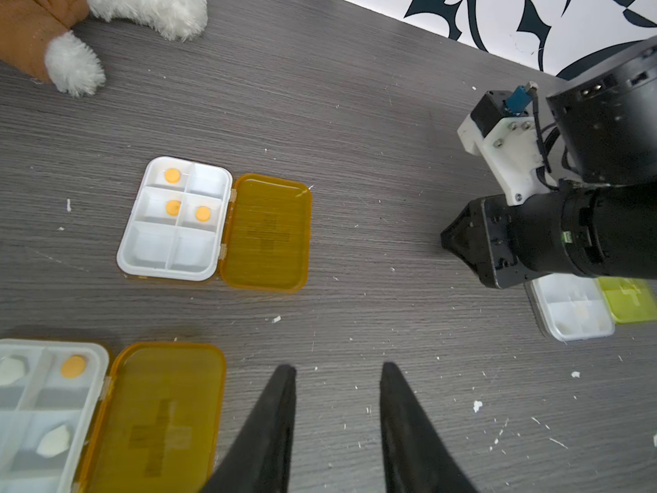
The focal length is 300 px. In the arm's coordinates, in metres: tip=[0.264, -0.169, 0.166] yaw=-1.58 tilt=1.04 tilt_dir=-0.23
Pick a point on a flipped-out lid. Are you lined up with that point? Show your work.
Flipped-out lid: pixel (267, 237)
Going straight down, the gripper lands at: (257, 393)
Gap right in the picture ~ -0.005 m (measured in the arm's xy plane; from this camera angle, the point appears right of the landing spot)
Gap up in the picture ~ 0.113 m
Picture right, in the arm's axes = (cos(yaw), sin(yaw)) = (cos(-1.58), sin(-1.58)) = (-0.009, -1.000)
Picture up, in the arm's axes = (-sin(yaw), cos(yaw)) = (1.000, -0.009)
Move = gap right * picture right + gap up * picture up = -0.005 * (-0.009, -1.000) + 0.113 * (1.000, -0.009) = (0.113, 0.004) m
Goal = tip + move = (0.264, -0.169) + (0.113, 0.004) = (0.377, -0.165) m
Length of the move = sqrt(0.113**2 + 0.004**2) = 0.113 m
Lined up (within 0.02 m)? 0.113 >= 0.02, so no
